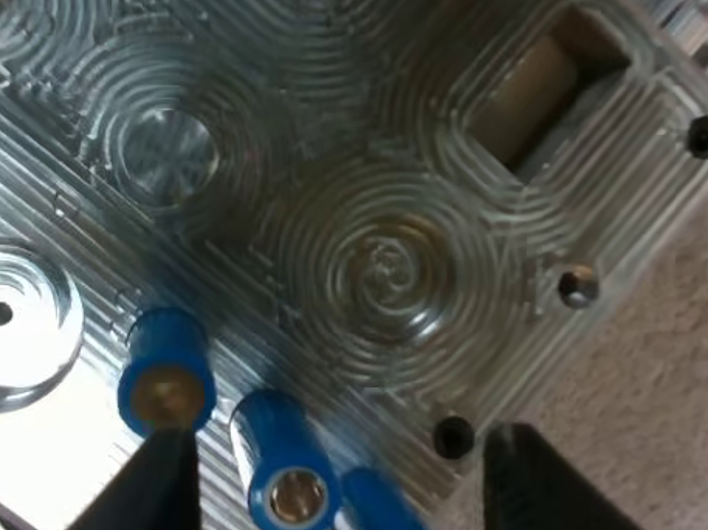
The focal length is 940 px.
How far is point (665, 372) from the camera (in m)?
0.301
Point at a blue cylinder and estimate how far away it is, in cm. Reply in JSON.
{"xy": [166, 391], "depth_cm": 17.4}
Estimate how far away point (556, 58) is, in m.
0.231
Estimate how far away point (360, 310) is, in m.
0.223
